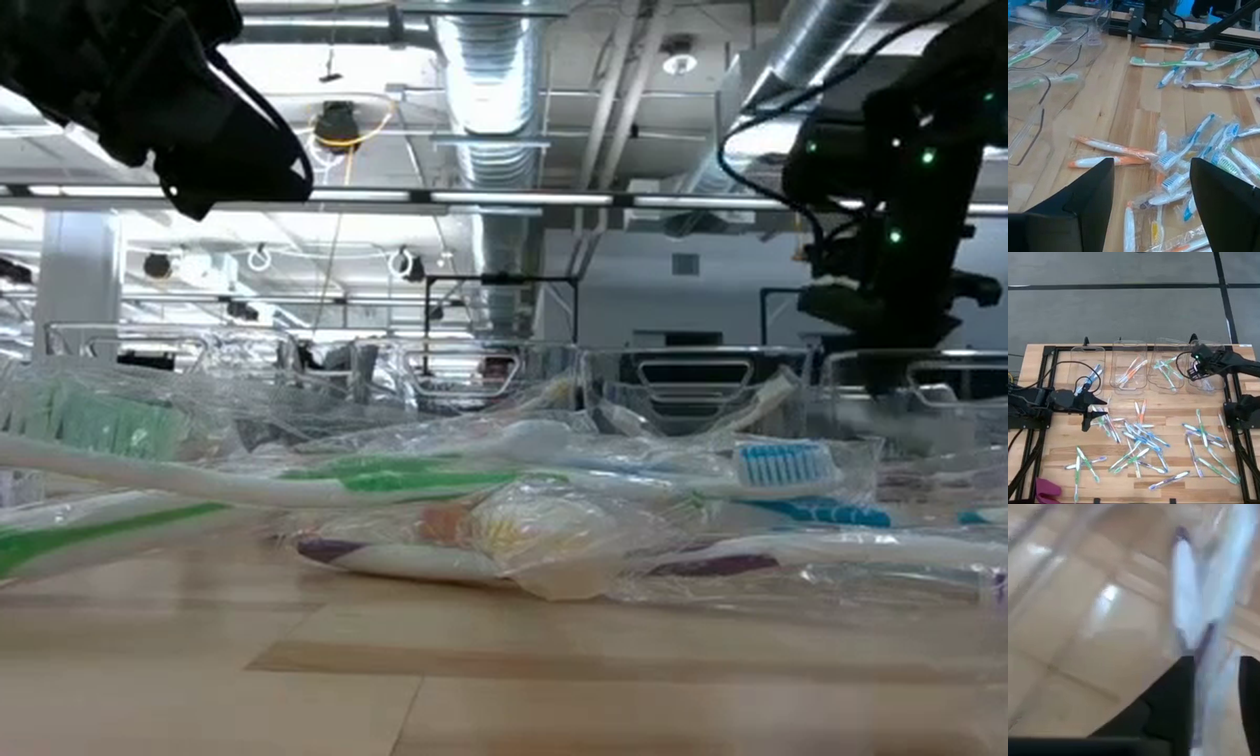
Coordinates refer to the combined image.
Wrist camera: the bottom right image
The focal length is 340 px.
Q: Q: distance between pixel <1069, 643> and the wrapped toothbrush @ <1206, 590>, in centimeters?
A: about 8.3 centimeters
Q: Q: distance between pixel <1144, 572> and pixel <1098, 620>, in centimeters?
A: about 3.8 centimeters
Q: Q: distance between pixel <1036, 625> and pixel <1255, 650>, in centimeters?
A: about 12.7 centimeters
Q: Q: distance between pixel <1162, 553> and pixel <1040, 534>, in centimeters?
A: about 6.9 centimeters
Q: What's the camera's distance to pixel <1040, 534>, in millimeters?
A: about 196 millimeters
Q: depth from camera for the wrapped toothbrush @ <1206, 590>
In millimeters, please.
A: about 196 millimeters
